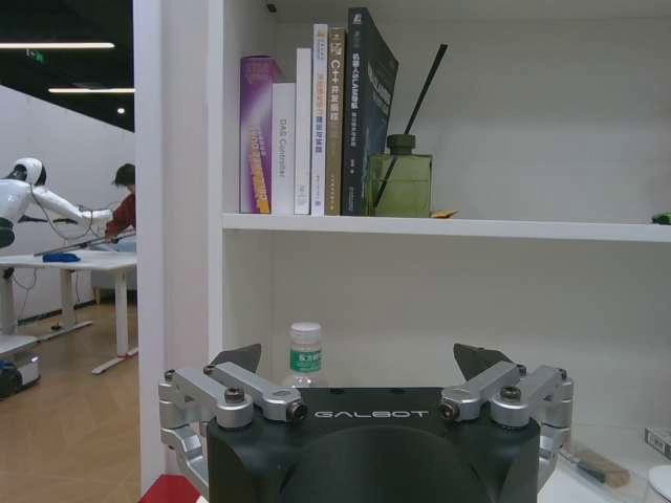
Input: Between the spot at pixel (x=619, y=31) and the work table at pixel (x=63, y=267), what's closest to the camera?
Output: The spot at pixel (x=619, y=31).
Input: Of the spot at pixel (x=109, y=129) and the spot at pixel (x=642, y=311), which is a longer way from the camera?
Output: The spot at pixel (x=109, y=129).
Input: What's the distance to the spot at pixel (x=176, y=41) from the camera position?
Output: 73.2 centimetres.
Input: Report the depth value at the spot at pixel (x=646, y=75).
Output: 64.4 centimetres.
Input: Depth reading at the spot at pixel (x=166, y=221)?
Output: 76.4 centimetres.
